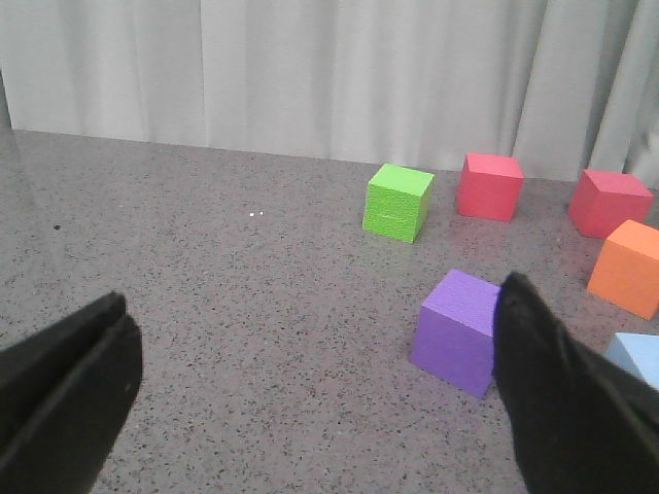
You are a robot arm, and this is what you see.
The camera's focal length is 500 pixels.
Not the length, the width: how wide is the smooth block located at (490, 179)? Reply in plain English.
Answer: About 6.8 centimetres, judging by the image.
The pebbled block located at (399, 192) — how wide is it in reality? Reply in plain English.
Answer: About 7.0 centimetres, judging by the image.
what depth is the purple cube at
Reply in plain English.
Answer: It's roughly 37.0 centimetres from the lens.
